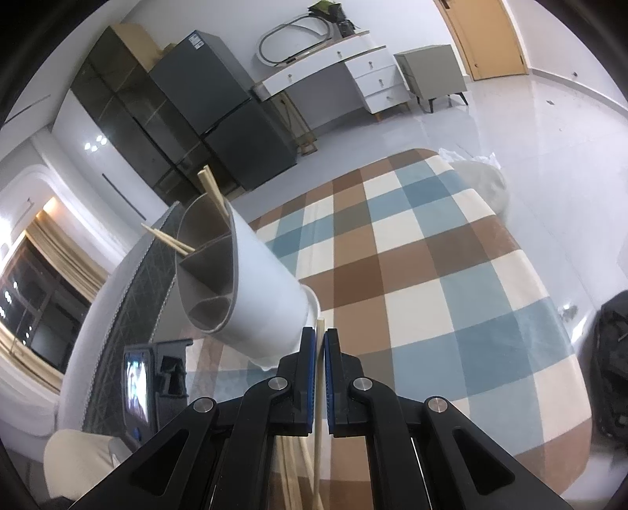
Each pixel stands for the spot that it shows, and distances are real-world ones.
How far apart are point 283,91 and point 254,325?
82.76 inches

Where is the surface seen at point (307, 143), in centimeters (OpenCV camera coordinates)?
(-11.5, -111.3, 188.1)

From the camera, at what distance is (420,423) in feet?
0.204

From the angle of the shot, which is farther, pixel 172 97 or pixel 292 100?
pixel 292 100

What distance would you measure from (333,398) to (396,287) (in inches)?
7.89

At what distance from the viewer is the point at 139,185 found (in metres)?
1.769

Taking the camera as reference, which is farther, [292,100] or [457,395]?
[292,100]

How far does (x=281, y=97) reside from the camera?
1660 mm

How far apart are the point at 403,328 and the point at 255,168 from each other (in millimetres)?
1827

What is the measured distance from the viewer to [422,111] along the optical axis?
1.374 metres

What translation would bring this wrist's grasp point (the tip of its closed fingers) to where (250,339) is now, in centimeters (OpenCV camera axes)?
(-6.7, 2.6, 8.4)

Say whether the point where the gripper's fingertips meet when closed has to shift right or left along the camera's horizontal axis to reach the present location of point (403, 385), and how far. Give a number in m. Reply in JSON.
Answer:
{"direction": "right", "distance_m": 0.072}

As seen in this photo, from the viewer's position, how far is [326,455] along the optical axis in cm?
17.7

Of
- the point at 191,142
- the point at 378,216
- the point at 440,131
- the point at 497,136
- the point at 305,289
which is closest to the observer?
the point at 305,289

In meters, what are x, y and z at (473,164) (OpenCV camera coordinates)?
(0.430, -0.303, 0.534)

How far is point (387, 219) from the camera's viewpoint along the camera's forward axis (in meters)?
0.329

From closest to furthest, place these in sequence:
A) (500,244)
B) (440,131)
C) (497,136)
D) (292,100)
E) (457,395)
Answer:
1. (457,395)
2. (500,244)
3. (497,136)
4. (440,131)
5. (292,100)

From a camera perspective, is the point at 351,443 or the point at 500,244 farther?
the point at 500,244

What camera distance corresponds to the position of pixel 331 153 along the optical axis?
1.556 metres

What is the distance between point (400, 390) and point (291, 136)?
2128 millimetres

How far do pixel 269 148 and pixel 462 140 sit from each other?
132.3 cm

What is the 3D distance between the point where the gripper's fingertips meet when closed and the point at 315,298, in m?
0.151

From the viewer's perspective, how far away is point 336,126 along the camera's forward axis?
1912 millimetres

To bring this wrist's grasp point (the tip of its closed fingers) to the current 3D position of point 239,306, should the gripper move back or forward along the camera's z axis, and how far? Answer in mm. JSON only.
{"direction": "forward", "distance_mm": 59}

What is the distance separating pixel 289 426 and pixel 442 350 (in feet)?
0.567

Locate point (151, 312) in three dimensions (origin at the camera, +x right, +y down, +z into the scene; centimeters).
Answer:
(-64.9, 15.2, 75.8)

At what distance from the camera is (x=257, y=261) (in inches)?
8.04
